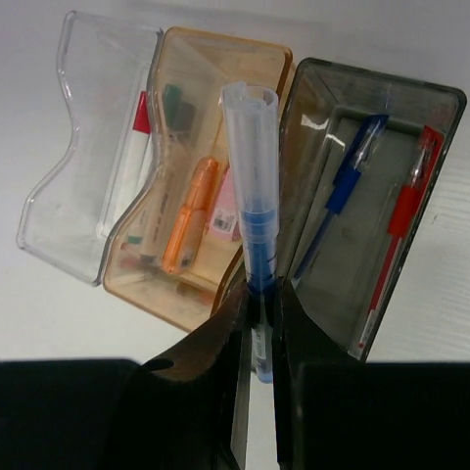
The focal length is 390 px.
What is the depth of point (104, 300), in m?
0.325
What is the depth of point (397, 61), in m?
0.234
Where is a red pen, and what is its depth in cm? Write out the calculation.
Pixel: (430, 141)
Opposite edges: (357, 345), (434, 131)
Span in pixels = sqrt((434 - 357)^2 + (345 - 131)^2) = 227 px
Real span ≈ 13.5 cm
Distance = focal length * real span / span in pixels = 390 * 13.5 / 227 = 23.2 cm
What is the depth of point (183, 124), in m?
0.248
